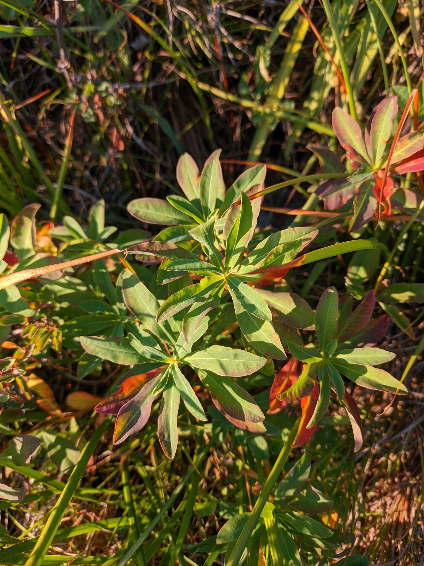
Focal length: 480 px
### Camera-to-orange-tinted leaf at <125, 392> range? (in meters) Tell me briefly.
Close to 0.261 meters.

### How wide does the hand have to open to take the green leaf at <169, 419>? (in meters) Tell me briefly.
Probably around 0.010 meters.

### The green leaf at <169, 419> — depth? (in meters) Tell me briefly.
Looks like 0.256 meters.

